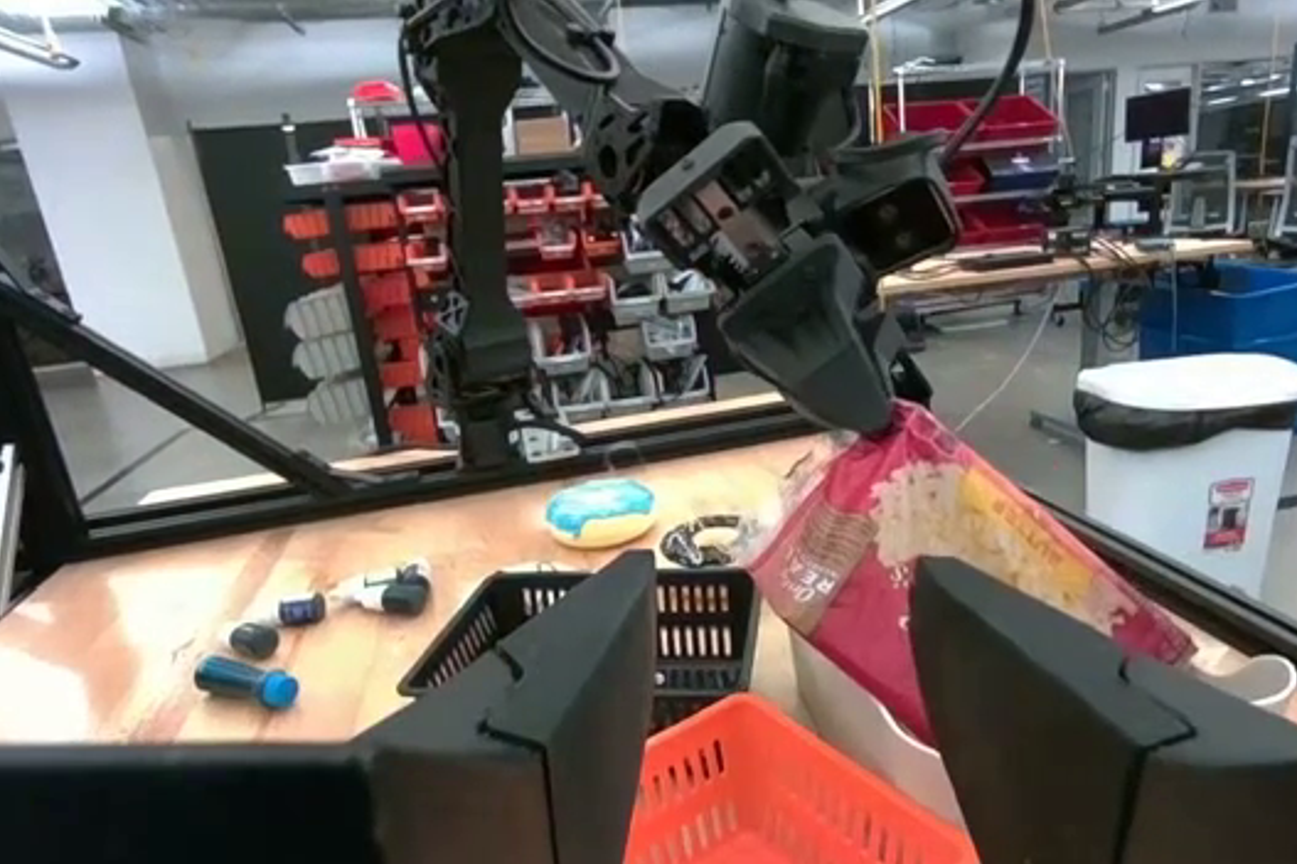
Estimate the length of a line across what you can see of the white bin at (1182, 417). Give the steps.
Actual size ≈ 43.4 cm
Edges: (1080, 430), (1280, 481)
Size in the image = sqrt((1280 - 1080)^2 + (481 - 430)^2) = 206 px
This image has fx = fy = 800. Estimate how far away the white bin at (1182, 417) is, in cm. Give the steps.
Depth = focal length * actual size / size in the image = 800 * 43.4 / 206 = 168.5 cm
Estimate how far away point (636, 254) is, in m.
2.223
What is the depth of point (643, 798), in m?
0.277
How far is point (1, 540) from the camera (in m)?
0.574
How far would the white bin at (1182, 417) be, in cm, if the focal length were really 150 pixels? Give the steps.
Depth = focal length * actual size / size in the image = 150 * 43.4 / 206 = 31.6 cm
